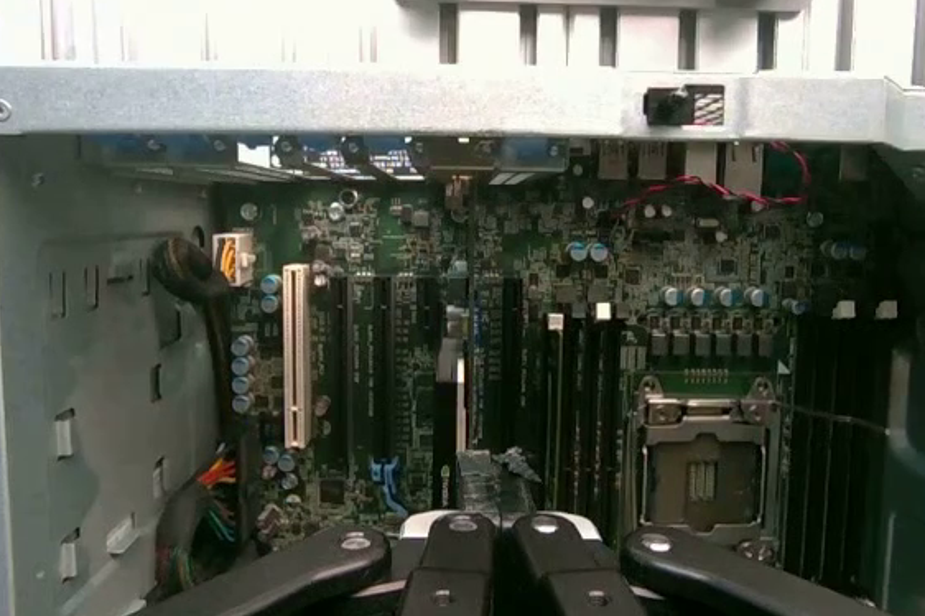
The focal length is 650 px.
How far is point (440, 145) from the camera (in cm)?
19.7
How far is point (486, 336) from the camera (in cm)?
31.2
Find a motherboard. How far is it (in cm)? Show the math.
Location: (585, 322)
Edge pixels: (235, 340), (796, 350)
Apparent span = sqrt((796 - 235)^2 + (350 - 340)^2) = 561 px
True span ≈ 27.1 cm
Distance = focal length * true span / apparent span = 650 * 27.1 / 561 = 31.4 cm
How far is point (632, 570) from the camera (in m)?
0.097
